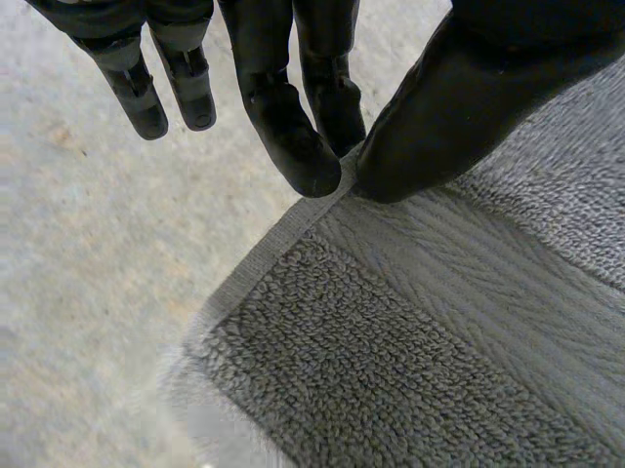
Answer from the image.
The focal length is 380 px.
Let me know the depth of point 85,362. Answer in cm. 44.9 cm
the camera and point 160,228 less than 100 cm apart? Yep
What's the depth to point 220,173? Answer in cm. 52.5 cm
